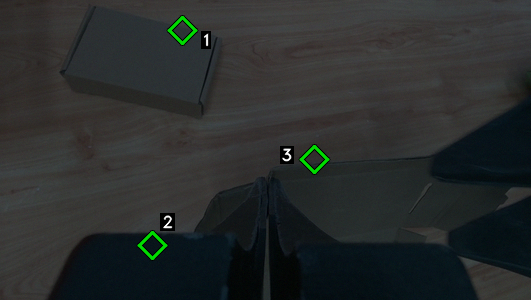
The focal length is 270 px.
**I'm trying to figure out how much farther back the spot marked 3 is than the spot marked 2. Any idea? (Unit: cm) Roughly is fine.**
about 27 centimeters

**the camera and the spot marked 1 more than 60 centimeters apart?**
no

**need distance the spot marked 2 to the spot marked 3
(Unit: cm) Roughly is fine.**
about 27 centimeters

